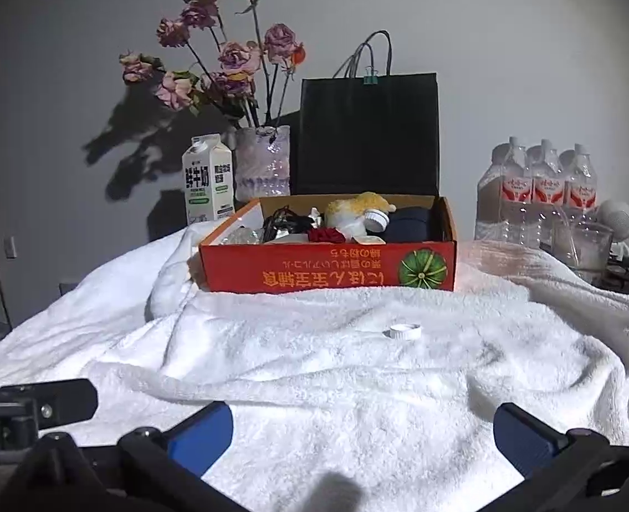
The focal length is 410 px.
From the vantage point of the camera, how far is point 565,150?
64.0 cm

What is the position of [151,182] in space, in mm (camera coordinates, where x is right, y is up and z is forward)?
(-423, 195, 998)

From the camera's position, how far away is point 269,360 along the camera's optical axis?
33.9 cm

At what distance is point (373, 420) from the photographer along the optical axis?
0.810ft

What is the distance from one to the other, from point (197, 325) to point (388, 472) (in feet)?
0.78

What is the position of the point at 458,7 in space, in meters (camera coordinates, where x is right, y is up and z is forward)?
(0.251, 0.482, 0.647)

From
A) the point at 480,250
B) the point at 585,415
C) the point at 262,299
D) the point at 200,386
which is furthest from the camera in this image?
the point at 480,250

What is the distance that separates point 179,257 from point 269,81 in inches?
13.50

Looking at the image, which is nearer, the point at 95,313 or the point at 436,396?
the point at 436,396

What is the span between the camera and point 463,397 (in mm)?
250

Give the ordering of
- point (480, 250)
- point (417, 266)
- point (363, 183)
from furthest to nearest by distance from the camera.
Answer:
point (363, 183) > point (480, 250) > point (417, 266)

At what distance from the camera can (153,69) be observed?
715mm

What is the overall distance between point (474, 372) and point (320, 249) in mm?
252

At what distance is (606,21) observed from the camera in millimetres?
544

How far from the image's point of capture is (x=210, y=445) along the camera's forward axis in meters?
0.11

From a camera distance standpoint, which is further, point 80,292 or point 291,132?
point 291,132

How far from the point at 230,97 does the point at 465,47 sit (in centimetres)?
44.4

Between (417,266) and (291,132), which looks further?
(291,132)

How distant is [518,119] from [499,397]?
610mm

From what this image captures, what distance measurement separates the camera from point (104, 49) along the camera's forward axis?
0.96m

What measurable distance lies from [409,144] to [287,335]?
42.7 cm

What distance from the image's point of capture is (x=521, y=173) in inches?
25.99

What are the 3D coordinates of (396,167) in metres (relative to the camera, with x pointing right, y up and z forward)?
(0.133, 0.149, 0.667)
